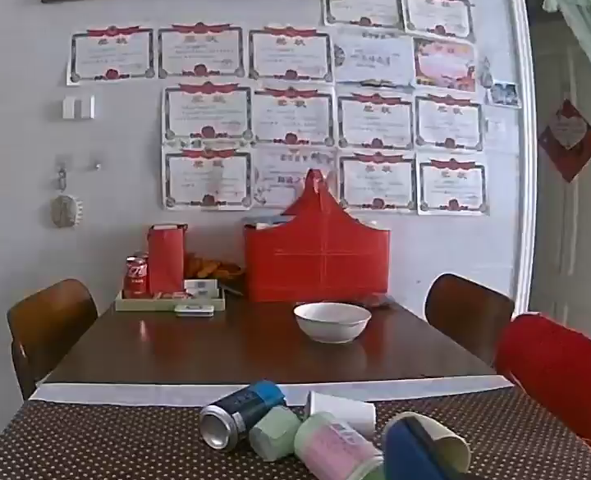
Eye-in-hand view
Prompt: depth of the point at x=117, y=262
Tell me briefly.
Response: Approximately 154cm.

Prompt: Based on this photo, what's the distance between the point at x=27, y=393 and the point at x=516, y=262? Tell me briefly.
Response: Roughly 167cm.

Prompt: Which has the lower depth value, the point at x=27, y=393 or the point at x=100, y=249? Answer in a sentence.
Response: The point at x=27, y=393 sits closer.

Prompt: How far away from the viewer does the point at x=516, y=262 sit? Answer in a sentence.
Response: It's about 179cm away.

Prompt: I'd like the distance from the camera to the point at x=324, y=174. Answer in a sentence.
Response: It's 162cm away.

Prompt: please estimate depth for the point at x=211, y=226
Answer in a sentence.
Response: The point at x=211, y=226 sits about 158cm away.

